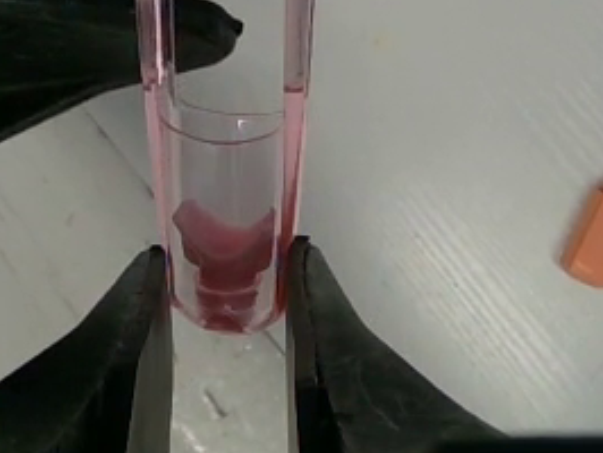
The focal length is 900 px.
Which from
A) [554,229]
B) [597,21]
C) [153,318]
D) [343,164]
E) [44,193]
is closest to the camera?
[153,318]

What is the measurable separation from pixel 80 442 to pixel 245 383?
2.1 cm

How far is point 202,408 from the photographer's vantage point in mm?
83

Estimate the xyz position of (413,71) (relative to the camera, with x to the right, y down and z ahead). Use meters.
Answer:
(0.050, -0.070, 0.401)

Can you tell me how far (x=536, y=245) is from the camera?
0.402 metres

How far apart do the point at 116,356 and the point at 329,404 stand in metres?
0.025

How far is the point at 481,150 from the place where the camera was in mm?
399

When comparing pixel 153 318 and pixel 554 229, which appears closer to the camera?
pixel 153 318

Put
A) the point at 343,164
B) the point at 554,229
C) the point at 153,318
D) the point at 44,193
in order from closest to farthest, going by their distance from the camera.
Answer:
the point at 153,318 → the point at 554,229 → the point at 343,164 → the point at 44,193

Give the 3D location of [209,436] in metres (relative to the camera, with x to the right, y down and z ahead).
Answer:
(-0.008, 0.018, 0.079)

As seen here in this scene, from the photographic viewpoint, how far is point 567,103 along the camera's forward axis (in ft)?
1.249

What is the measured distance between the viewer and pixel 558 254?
40.0 centimetres

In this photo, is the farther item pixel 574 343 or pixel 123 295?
pixel 574 343

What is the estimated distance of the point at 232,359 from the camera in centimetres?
9.6

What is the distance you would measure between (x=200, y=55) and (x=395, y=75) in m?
0.278

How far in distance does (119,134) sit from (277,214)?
338mm

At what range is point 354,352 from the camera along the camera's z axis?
9.9 centimetres

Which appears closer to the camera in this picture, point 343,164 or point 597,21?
point 597,21

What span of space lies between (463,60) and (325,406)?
32.8cm

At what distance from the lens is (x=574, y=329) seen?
406mm

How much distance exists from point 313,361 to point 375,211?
333mm

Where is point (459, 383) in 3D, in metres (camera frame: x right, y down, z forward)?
(0.074, 0.073, 0.433)

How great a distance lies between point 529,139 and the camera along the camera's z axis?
0.391m
